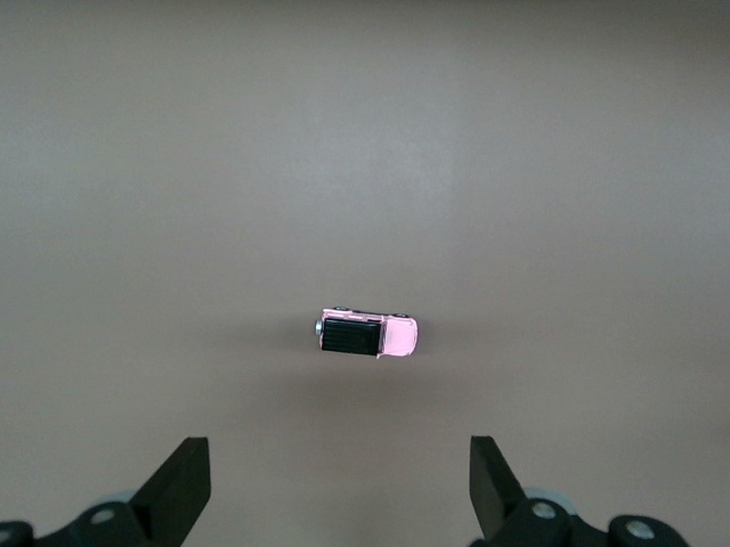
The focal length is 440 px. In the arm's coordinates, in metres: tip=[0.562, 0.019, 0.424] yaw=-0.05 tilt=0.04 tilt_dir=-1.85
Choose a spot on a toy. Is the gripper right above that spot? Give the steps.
Toy: at (346, 331)
Where the gripper would land: (364, 283)
Gap right in the image: about -0.022 m
Gap up in the image: about -0.052 m
Image right, in the arm's axes = (cos(yaw), sin(yaw)) = (cos(-0.05), sin(-0.05)) = (0.999, -0.050)
Image up, in the arm's axes = (-sin(yaw), cos(yaw)) = (0.050, 0.999)
Move = gap right * image right + gap up * image up = -0.022 * (0.999, -0.050) + (-0.052) * (0.050, 0.999) = (-0.025, -0.051) m
New position = tip + move = (0.562, 0.019) + (-0.025, -0.051) = (0.537, -0.032) m
Distance to move = sqrt((-0.025)^2 + (-0.051)^2) = 0.057 m
Lined up (within 0.02 m)? 0.057 >= 0.02, so no
